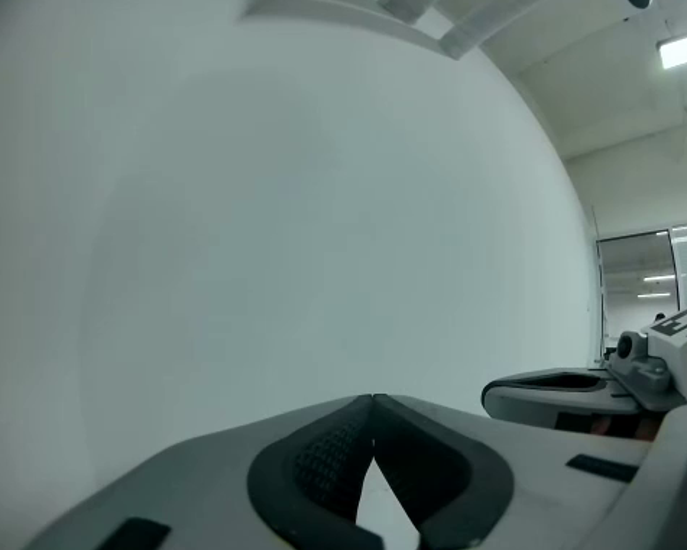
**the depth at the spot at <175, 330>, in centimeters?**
about 21 cm

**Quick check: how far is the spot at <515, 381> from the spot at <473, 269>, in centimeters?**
about 36 cm

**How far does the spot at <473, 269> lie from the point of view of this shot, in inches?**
about 17 in

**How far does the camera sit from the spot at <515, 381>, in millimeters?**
about 117 mm

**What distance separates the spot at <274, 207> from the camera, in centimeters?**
about 27 cm

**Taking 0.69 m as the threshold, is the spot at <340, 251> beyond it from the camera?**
no

